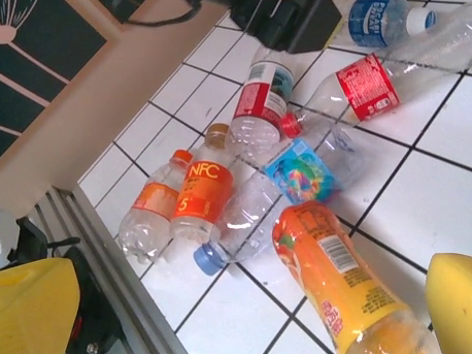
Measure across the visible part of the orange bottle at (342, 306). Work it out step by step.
True span ~ 5.4 cm
Endpoints: (323, 323), (378, 277)
Span in pixels = sqrt((378 - 323)**2 + (323 - 277)**2) = 72 px
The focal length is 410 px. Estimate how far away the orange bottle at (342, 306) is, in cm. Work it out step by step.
Depth = focal length * true span / span in pixels = 410 * 5.4 / 72 = 30.8 cm
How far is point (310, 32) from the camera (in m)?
0.351
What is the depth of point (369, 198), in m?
0.399
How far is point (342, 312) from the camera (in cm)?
28.8
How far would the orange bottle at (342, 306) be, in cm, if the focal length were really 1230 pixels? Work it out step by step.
Depth = focal length * true span / span in pixels = 1230 * 5.4 / 72 = 92.2 cm
